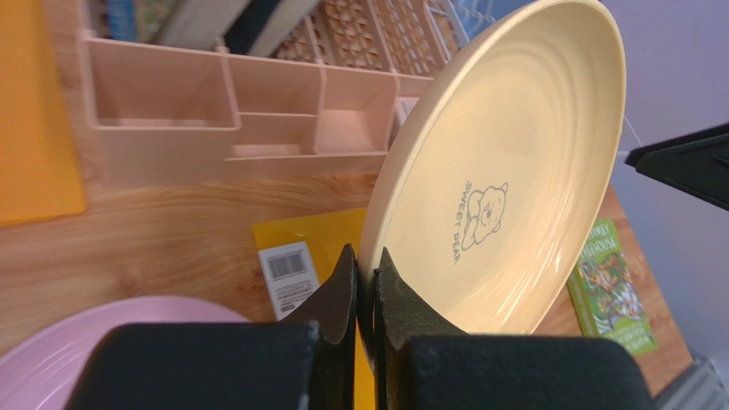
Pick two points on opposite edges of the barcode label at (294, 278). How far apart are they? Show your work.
Physical span ≈ 4.2 cm
Opposite edges: (267, 286), (316, 272)
Span in pixels = √((316 − 267)² + (286 − 272)²) = 51 px
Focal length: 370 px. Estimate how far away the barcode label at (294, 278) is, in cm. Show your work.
Depth = focal length × physical span ÷ span in pixels = 370 × 4.2 ÷ 51 = 30.5 cm
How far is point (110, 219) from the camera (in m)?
0.272
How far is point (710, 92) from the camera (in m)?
0.607
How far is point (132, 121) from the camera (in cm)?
30.2
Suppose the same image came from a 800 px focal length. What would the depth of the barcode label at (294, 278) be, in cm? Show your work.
Depth = focal length × physical span ÷ span in pixels = 800 × 4.2 ÷ 51 = 65.9 cm
